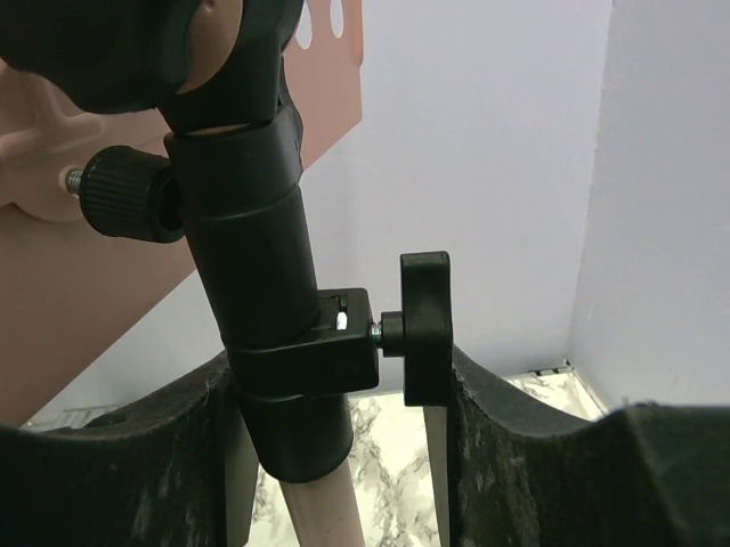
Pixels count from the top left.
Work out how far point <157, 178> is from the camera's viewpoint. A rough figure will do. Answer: 9 cm
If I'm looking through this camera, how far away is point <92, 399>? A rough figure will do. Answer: 72 cm
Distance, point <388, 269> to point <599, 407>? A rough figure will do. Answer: 37 cm
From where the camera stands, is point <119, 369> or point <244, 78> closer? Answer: point <244, 78>
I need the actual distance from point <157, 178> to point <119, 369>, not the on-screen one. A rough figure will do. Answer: 71 cm
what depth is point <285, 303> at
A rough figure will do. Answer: 9 cm
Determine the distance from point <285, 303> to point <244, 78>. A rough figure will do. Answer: 4 cm
